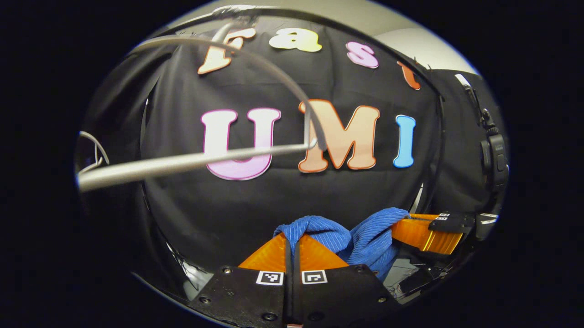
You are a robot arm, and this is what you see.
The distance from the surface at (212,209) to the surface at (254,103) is 19.3 inches.
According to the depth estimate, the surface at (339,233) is 5.2 inches from the camera.
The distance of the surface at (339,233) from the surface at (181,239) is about 30.9 inches.
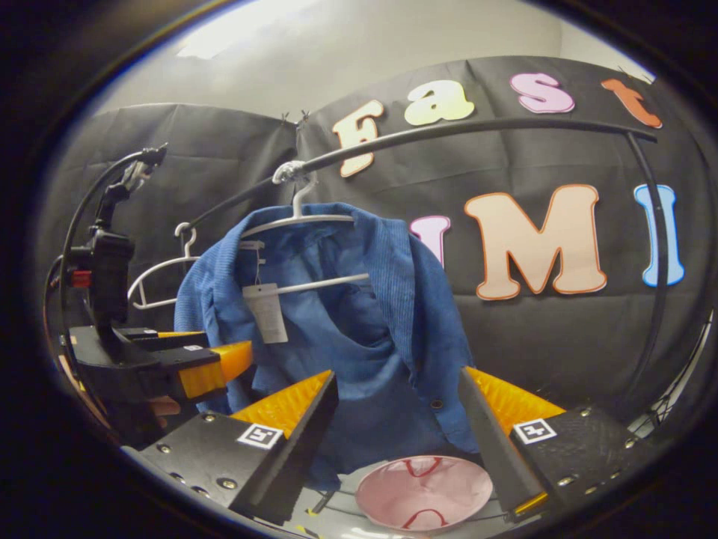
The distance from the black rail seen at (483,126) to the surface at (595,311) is 21.8 inches.
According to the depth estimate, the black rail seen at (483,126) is 7.8 inches from the camera.
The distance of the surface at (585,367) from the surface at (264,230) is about 30.9 inches.
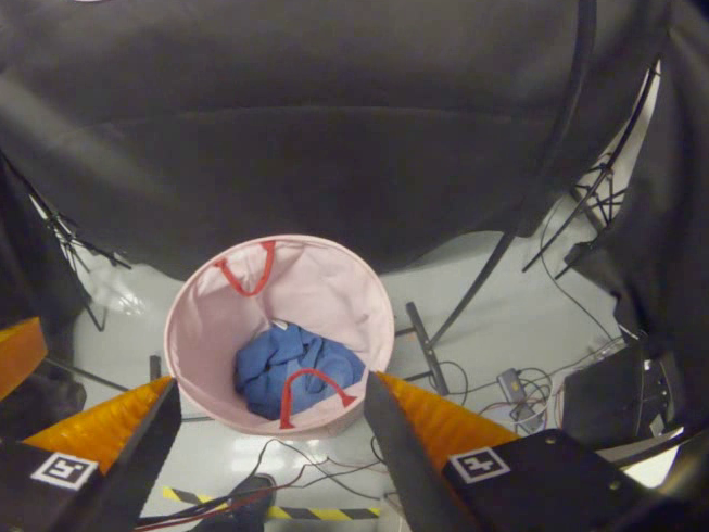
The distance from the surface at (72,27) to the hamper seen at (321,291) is 31.5 inches.
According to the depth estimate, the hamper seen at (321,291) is 30.0 inches from the camera.
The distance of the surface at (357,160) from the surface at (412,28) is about 12.0 inches.
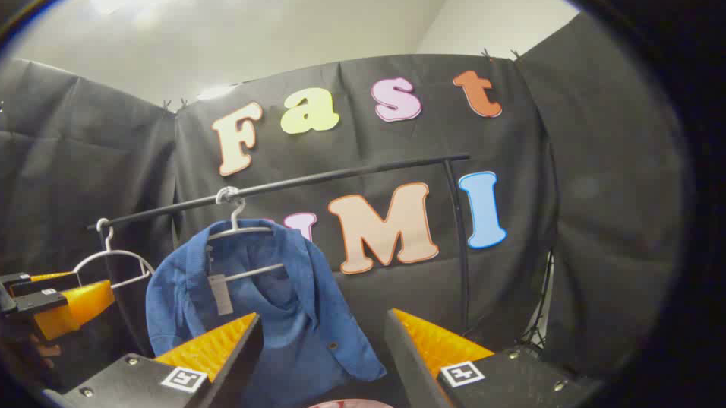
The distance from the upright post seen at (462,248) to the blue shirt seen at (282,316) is 16.8 inches.
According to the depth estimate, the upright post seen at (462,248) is 18.9 inches from the camera.
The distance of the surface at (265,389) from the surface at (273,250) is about 16.6 inches.
